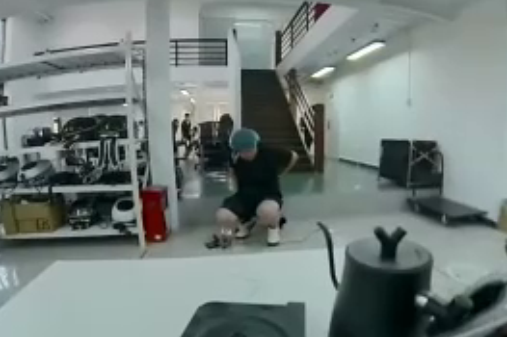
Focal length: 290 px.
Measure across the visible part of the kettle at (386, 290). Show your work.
Real size ~ 8.5 cm
Opposite edges: (340, 281), (419, 297)
Apparent size = sqrt((419 - 340)**2 + (297 - 281)**2) = 81 px
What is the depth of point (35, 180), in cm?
230.7
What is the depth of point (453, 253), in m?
2.36
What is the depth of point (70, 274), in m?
0.56
